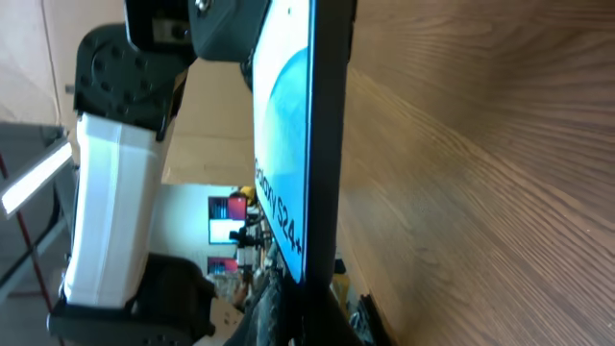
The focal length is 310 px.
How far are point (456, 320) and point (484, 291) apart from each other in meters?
0.066

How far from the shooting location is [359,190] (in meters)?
0.689

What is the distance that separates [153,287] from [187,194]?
4.513 metres

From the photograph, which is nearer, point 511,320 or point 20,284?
point 511,320

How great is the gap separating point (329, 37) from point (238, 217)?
4735 millimetres

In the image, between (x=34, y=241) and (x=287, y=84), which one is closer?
(x=287, y=84)

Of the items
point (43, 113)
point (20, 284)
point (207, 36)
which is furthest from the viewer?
point (20, 284)

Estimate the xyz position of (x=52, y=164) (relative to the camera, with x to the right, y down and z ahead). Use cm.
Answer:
(-266.3, -7.1, 326.4)

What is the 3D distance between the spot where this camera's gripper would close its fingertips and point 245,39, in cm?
8.4

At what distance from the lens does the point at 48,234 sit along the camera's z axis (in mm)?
3956

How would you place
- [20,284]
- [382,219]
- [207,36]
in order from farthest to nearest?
[20,284], [382,219], [207,36]

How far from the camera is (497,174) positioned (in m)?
0.315

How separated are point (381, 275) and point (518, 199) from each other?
0.327 metres

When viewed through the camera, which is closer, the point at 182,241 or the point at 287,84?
the point at 287,84

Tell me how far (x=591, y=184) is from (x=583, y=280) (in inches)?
2.87

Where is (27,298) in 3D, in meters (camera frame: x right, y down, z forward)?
(-3.377, 1.548, 3.773)

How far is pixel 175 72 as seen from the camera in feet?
0.668

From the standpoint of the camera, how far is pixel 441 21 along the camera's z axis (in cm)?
41.7

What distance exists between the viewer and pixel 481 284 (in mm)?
329

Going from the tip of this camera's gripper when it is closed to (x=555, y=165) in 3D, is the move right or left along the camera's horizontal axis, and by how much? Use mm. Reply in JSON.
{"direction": "right", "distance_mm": 210}

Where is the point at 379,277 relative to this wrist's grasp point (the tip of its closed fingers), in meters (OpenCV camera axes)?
(0.137, 0.159, 0.477)

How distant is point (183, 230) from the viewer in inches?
178.67

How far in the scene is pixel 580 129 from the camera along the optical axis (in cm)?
24.0

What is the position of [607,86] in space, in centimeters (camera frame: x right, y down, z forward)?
(22.1, -6.2, 22.5)

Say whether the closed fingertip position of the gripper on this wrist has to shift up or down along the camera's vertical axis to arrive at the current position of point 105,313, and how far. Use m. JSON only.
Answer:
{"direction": "down", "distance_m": 0.096}

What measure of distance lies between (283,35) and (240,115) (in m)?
0.922

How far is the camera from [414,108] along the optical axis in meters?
0.476
